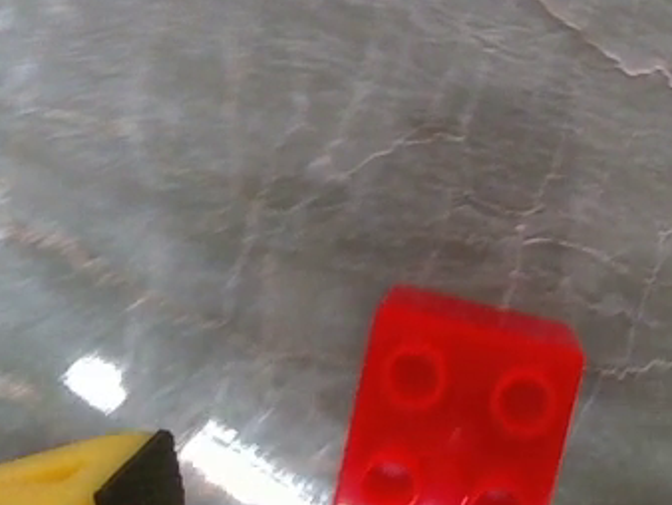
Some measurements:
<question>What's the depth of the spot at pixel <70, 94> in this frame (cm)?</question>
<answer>14.1 cm</answer>
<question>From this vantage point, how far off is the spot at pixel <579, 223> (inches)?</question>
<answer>5.0 in</answer>
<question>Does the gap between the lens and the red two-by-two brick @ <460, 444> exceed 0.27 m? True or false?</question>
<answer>false</answer>
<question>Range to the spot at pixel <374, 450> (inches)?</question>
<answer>4.6 in</answer>
